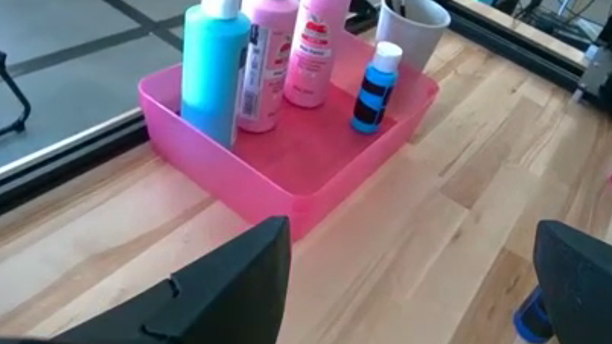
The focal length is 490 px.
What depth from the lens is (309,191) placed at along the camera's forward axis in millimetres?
465

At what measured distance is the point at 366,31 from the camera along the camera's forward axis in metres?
0.71

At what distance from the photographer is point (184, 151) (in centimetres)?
42.8

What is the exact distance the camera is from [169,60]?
2.10 metres

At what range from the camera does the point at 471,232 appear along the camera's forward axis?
1.514 feet

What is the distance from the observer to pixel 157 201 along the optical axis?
42.5 cm

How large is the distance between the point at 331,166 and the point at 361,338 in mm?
185

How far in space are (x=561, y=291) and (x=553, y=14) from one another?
116.52 inches

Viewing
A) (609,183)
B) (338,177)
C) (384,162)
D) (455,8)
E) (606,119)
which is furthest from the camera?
(455,8)

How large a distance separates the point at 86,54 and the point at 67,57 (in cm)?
6.7

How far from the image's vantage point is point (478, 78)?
692 mm

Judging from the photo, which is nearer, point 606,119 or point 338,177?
point 338,177

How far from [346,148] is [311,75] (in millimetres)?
86

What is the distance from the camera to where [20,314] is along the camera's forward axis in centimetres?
33.9

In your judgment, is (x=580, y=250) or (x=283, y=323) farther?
(x=283, y=323)

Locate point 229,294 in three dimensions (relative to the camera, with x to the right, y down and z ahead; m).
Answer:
(-0.011, 0.018, 0.075)

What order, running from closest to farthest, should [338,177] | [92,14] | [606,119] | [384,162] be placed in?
[338,177] → [384,162] → [606,119] → [92,14]

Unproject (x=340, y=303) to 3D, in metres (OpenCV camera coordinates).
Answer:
(0.027, 0.101, 0.382)

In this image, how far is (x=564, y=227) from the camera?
9.2 centimetres

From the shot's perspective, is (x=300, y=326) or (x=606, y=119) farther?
(x=606, y=119)

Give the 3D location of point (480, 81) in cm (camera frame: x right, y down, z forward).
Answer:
(25.2, -13.1, 68.5)

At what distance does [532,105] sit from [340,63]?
290 millimetres

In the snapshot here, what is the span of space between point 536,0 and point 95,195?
2662 millimetres
